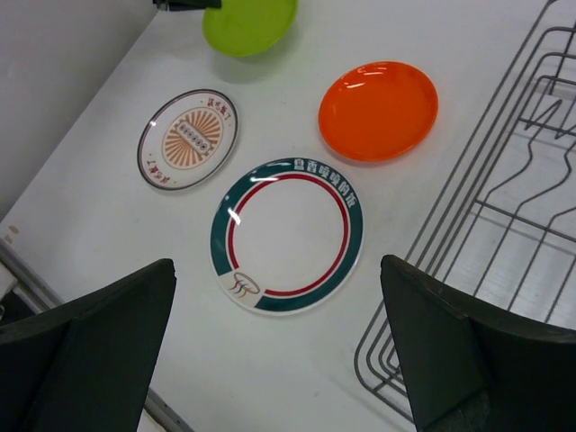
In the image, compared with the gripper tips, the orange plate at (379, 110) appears higher.
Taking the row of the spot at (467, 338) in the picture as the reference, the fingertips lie above it.
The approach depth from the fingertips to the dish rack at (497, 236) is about 142 millimeters.
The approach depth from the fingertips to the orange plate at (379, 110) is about 327 millimeters.
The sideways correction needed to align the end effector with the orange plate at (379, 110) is 125 millimeters to the right.
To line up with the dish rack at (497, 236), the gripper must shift right.
